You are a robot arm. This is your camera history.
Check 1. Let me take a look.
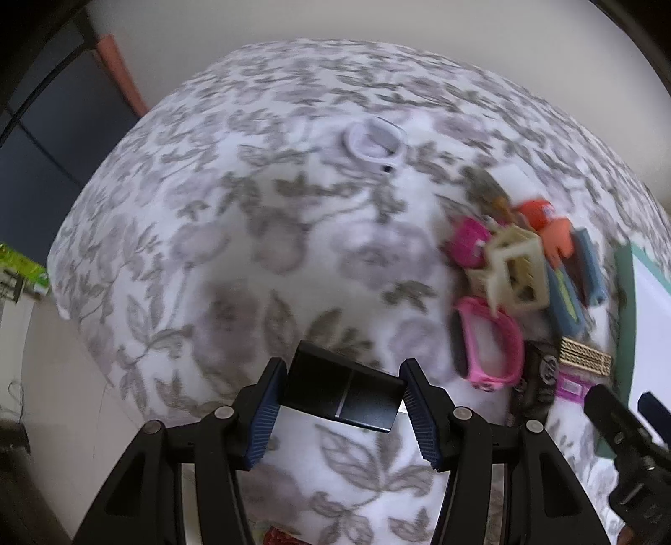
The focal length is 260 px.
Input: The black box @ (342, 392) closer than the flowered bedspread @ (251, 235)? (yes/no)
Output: yes
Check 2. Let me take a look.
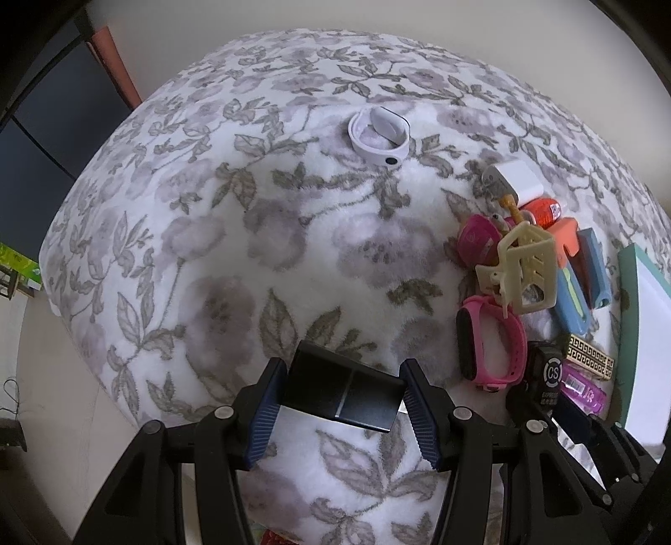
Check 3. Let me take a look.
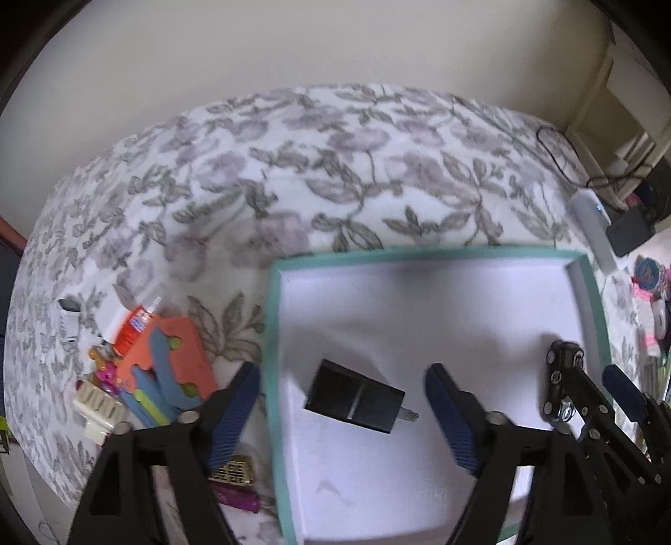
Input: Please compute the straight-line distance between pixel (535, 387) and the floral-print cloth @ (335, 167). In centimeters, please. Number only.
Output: 26.6
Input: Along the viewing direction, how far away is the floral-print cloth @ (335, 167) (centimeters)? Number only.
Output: 22.7
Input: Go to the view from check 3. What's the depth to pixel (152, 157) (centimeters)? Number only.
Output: 26.7
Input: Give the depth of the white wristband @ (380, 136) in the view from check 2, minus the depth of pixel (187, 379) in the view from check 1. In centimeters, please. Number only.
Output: 4.0
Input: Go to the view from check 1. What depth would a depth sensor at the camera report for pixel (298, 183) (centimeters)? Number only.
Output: 20.3
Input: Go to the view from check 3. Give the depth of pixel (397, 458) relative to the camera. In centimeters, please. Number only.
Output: 14.8
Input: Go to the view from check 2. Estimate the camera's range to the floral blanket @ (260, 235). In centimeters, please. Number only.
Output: 17.6
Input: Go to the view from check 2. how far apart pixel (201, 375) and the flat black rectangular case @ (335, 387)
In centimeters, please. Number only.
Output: 10.4
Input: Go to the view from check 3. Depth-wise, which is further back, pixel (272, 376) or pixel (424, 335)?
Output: pixel (424, 335)
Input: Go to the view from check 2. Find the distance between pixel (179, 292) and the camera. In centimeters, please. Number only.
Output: 16.7
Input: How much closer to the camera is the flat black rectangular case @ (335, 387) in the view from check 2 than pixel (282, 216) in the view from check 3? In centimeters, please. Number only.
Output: 11.1
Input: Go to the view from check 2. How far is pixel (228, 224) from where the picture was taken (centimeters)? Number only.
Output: 18.0
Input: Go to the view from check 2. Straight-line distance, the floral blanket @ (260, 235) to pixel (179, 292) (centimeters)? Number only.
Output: 7.6
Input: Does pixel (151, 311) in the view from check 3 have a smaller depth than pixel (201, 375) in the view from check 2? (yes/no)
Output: no
